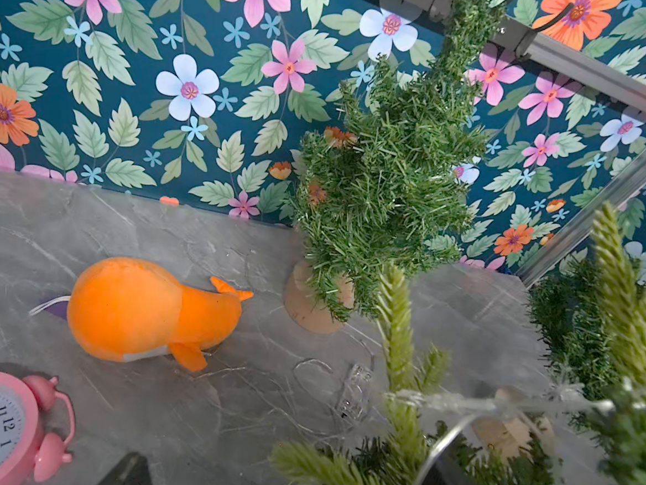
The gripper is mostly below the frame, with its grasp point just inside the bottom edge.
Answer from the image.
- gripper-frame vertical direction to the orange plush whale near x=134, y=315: down
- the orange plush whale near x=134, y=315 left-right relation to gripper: left
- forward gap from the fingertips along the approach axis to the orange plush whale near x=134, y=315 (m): 0.253
